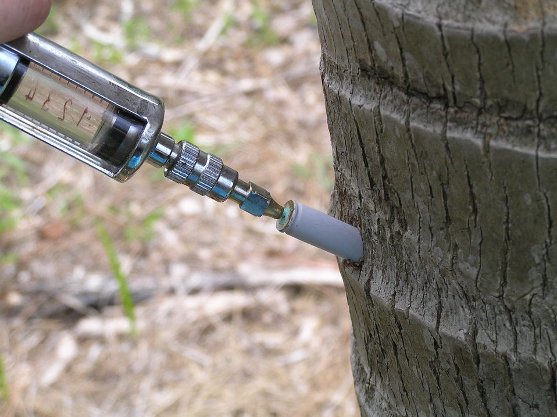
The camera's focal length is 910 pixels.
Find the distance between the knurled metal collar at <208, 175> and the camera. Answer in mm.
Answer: 327
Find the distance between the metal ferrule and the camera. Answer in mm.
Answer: 327
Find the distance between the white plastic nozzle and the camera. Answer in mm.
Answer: 304
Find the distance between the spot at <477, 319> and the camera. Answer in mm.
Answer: 269
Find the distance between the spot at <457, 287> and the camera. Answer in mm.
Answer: 270
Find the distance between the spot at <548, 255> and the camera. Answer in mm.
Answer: 254
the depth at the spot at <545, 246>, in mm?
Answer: 253
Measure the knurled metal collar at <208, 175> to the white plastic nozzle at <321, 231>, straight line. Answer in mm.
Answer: 49
